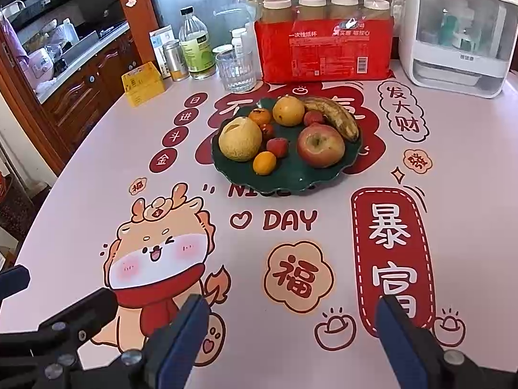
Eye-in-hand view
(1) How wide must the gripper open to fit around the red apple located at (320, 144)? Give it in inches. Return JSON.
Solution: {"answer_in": 2.7}
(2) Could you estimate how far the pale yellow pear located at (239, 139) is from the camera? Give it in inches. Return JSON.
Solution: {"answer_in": 16.1}
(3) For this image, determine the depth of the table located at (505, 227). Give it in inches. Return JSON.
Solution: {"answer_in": 13.6}
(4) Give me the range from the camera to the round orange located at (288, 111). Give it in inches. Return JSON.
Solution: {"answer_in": 18.1}
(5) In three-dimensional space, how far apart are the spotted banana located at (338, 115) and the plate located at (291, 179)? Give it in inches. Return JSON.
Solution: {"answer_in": 5.3}
